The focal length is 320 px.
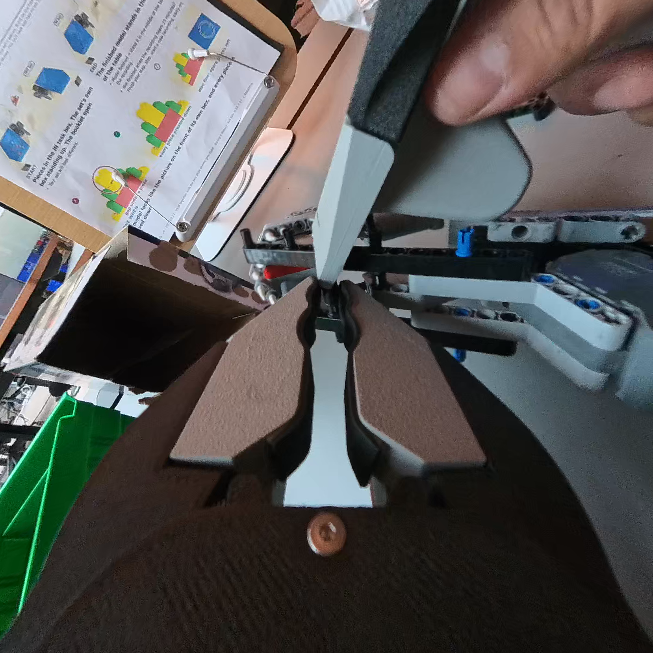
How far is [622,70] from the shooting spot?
82mm

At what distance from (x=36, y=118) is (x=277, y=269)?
38.1 cm

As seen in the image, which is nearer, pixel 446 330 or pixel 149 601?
pixel 149 601

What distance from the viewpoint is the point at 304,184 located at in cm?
36.3

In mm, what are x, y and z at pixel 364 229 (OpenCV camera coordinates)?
(16, -42, 133)

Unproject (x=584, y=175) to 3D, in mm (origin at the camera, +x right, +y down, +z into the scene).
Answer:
(136, -80, 162)

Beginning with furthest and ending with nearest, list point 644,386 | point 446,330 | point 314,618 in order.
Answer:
point 446,330 > point 644,386 > point 314,618

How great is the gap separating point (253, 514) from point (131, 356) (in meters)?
0.359

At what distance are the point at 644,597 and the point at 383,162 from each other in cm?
16.2

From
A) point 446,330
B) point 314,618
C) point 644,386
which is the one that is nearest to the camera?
point 314,618

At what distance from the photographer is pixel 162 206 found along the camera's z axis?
358 mm

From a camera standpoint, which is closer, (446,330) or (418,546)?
(418,546)

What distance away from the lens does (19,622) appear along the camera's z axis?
0.047m

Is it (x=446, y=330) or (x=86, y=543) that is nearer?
(x=86, y=543)

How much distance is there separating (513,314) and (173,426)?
10.8cm

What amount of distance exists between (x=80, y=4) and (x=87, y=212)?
0.211 metres

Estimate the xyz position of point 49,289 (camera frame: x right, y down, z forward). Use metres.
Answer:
(-1.354, -0.187, 1.558)

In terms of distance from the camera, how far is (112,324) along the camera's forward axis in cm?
32.5

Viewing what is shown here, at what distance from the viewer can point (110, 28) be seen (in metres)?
0.325

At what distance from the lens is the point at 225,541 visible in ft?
0.166

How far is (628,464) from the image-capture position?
4.69 inches

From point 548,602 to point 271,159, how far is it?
0.500 metres

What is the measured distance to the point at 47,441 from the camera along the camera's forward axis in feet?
1.072
